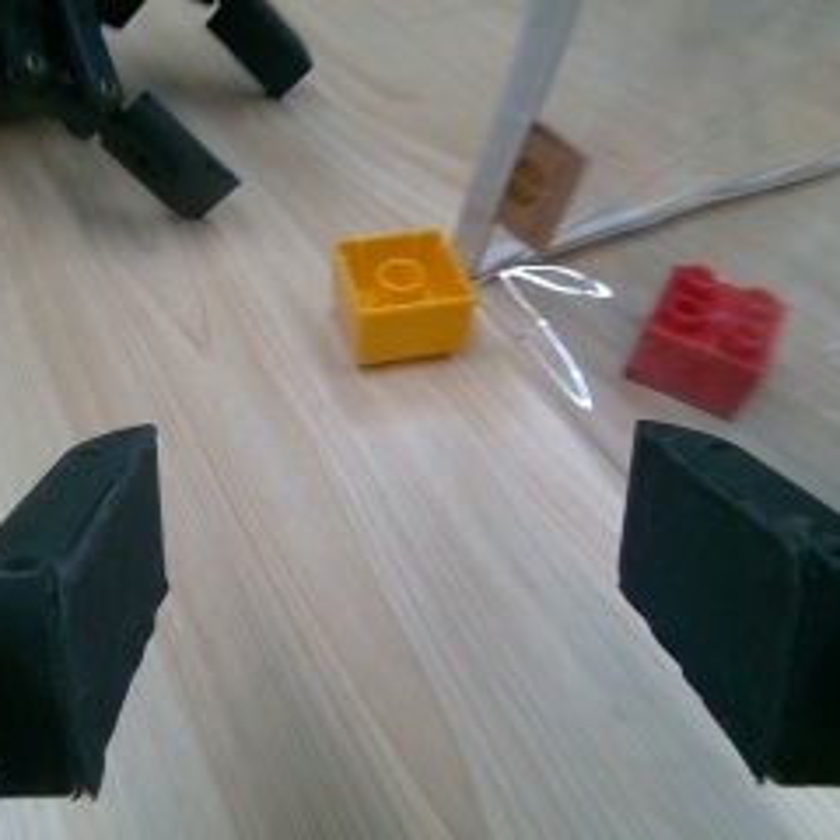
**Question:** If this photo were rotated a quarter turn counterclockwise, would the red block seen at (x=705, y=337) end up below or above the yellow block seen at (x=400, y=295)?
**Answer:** Above

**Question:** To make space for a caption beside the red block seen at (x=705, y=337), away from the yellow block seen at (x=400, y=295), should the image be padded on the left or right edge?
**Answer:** Right

